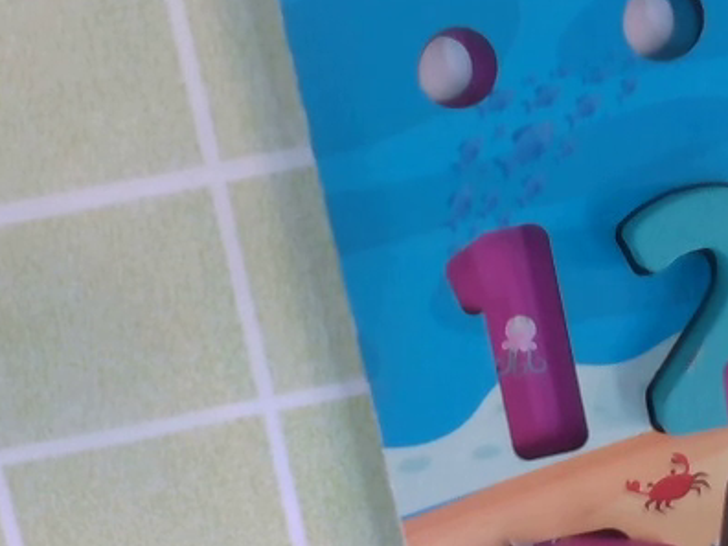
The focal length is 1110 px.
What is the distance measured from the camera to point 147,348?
0.683ft

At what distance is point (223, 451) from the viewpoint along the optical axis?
208mm

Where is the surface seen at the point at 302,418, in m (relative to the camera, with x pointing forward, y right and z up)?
(0.206, -0.011, -0.027)

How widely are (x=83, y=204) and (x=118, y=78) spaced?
2.4cm

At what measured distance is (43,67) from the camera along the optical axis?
208 millimetres

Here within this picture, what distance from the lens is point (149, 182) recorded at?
0.206 meters

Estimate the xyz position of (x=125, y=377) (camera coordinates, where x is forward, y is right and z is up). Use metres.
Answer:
(0.209, -0.044, -0.019)

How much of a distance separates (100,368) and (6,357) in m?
0.018

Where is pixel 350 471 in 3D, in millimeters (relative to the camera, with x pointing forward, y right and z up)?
(206, -3, -37)

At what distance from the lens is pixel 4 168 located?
0.209 m

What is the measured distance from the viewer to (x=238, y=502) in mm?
209

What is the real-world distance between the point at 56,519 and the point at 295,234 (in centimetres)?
7.0

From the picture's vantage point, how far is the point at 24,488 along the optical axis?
0.213 m

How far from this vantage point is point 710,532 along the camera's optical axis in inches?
7.66

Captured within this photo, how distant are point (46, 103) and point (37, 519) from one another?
0.077 meters

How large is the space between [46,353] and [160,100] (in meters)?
0.051

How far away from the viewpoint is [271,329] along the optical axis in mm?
205
